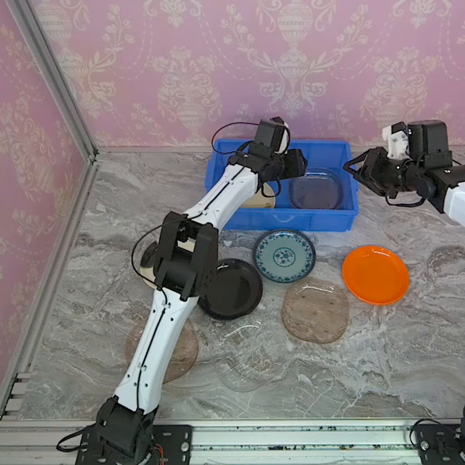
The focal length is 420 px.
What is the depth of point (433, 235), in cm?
104.5
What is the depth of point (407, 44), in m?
1.008
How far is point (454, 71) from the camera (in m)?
1.066
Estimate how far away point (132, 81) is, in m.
1.092
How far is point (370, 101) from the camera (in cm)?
113.7
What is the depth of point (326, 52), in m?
1.024
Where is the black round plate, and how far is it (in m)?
(218, 294), 0.937 m
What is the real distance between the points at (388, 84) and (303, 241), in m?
0.470
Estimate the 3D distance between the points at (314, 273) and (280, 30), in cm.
57.9
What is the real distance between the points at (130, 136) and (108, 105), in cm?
12.1
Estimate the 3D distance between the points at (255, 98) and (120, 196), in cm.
45.4
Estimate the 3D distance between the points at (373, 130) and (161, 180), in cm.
62.6
